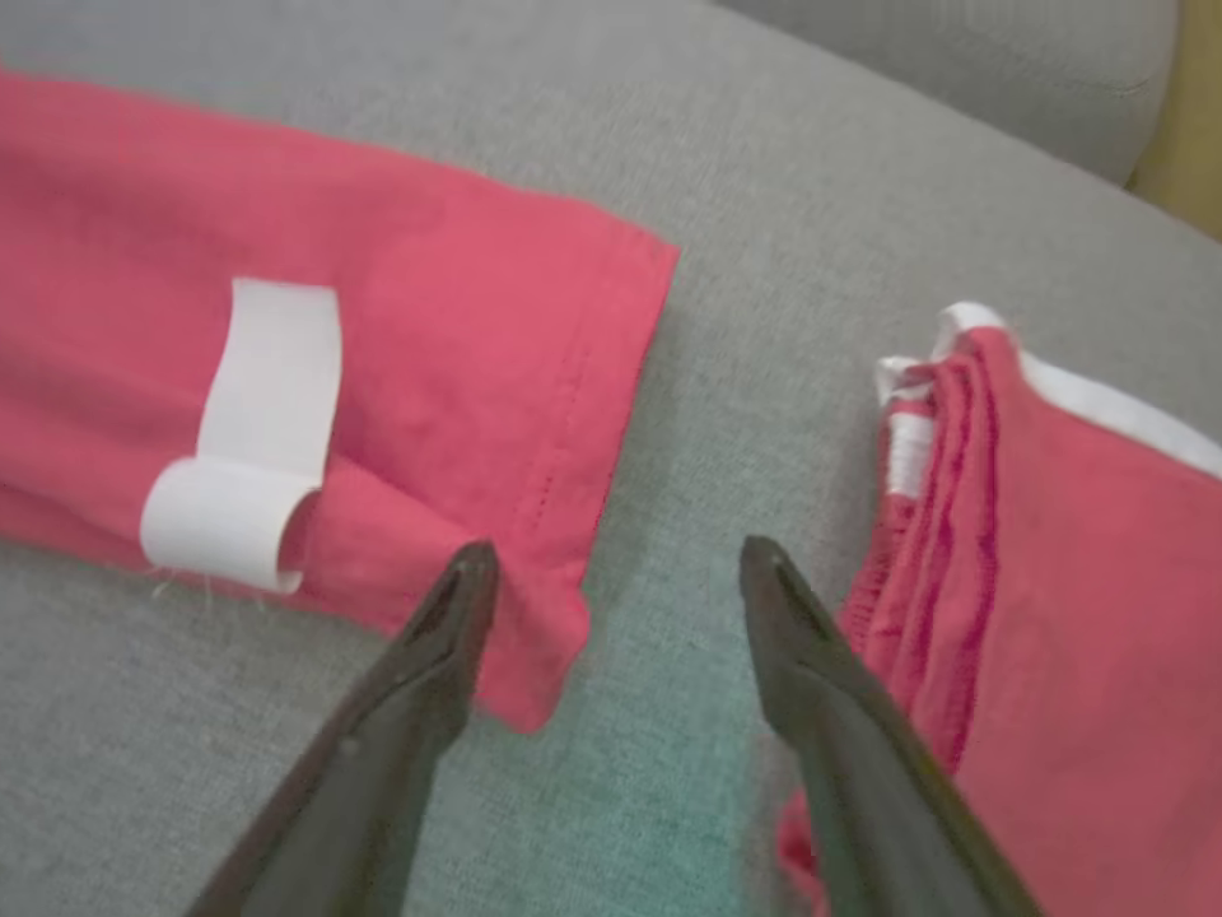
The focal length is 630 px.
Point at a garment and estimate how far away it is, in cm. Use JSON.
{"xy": [47, 256], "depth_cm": 12.5}
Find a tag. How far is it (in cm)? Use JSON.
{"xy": [259, 419], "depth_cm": 11.3}
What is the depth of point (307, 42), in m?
0.184
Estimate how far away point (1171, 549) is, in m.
0.135
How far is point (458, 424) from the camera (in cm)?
12.4
